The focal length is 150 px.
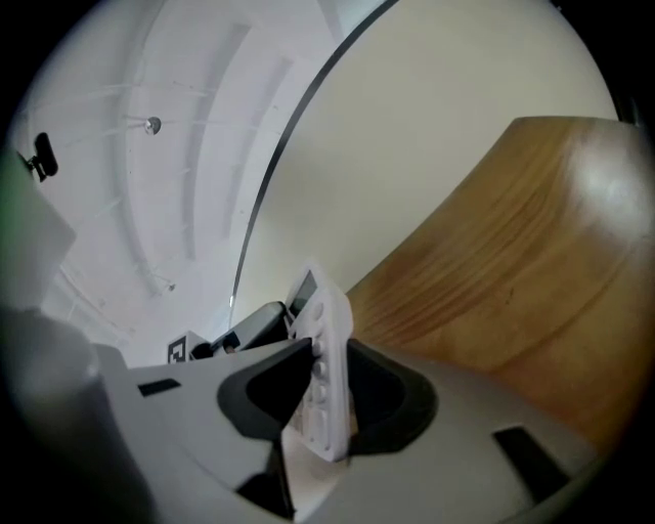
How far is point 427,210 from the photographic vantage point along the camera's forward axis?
0.709 feet

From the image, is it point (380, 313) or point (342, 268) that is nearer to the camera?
point (380, 313)

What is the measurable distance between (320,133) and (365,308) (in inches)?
11.03

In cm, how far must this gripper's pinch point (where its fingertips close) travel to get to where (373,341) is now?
12.3

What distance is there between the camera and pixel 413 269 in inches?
7.85

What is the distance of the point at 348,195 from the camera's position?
0.751 ft

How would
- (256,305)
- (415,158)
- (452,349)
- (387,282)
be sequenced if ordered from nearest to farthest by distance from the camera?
(452,349)
(415,158)
(387,282)
(256,305)

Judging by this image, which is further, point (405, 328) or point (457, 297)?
point (405, 328)

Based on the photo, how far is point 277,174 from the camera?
8.92 inches

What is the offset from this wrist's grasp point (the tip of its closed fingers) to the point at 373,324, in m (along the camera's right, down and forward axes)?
(0.072, 0.042, 0.106)

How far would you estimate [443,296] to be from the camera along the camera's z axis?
5.37 inches

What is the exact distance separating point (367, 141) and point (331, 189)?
0.088 meters

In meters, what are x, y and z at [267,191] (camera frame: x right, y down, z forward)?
(-0.106, -0.120, 0.246)

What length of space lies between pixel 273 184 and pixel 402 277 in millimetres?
253

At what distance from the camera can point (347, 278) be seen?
32.7 centimetres

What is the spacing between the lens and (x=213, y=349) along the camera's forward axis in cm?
14.8

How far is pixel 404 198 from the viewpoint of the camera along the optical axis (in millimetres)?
213

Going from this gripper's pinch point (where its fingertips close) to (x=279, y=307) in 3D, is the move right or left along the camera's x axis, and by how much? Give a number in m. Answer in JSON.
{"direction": "left", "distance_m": 0.052}

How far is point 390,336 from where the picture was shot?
17.1cm

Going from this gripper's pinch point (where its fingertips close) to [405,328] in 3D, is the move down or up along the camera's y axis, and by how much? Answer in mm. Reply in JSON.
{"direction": "down", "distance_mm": 25}

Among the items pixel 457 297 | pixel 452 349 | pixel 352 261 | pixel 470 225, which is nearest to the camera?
pixel 452 349

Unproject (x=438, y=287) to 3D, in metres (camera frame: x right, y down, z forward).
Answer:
(0.121, 0.029, 0.148)

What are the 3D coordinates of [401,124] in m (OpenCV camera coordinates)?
(0.097, -0.182, 0.155)

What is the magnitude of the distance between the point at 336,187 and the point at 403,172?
103 millimetres

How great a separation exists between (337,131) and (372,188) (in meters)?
0.097

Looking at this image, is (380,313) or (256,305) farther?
(256,305)

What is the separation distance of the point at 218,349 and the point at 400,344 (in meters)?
0.214
